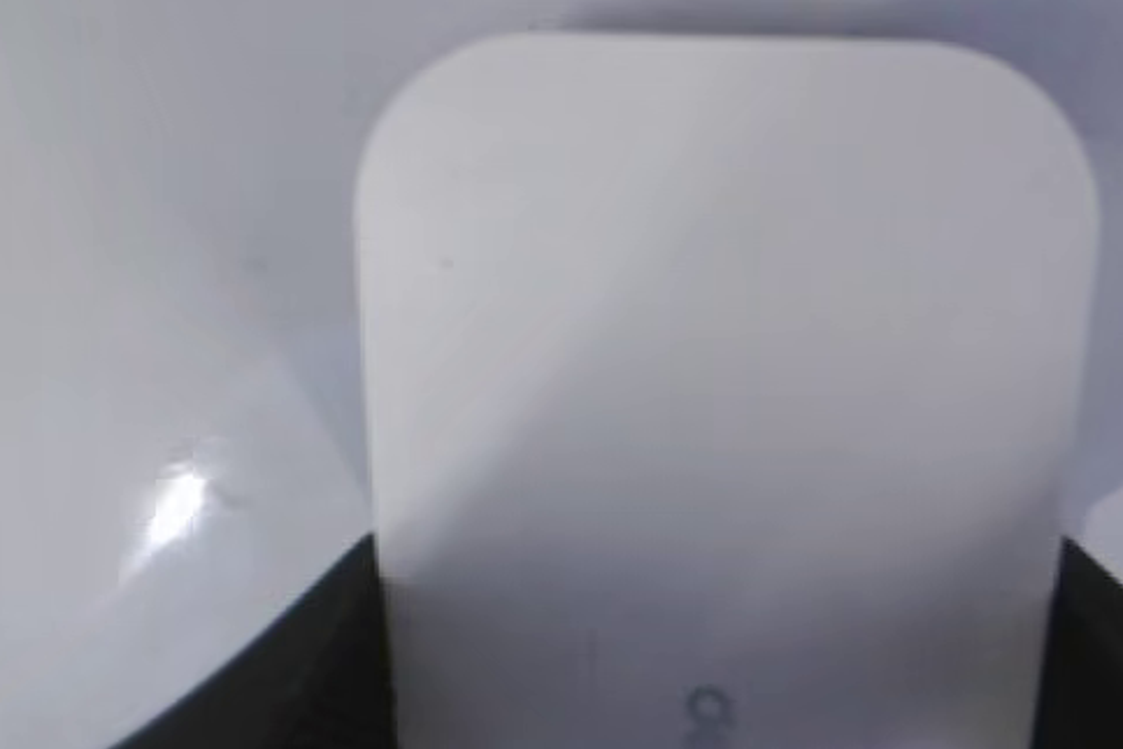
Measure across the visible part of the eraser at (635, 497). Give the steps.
True size ≈ 6.0 cm
Endpoints: (375, 497), (1059, 497)
Size in pixels = 1059 - 375 = 684 px
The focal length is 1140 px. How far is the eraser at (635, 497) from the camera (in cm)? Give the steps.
Depth = focal length × true size / size in pixels = 1140 × 6.0 / 684 = 10.0 cm
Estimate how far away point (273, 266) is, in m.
0.12
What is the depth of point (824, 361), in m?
0.10
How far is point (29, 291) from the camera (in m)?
0.12
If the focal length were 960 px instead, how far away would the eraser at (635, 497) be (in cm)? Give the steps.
Depth = focal length × true size / size in pixels = 960 × 6.0 / 684 = 8.4 cm
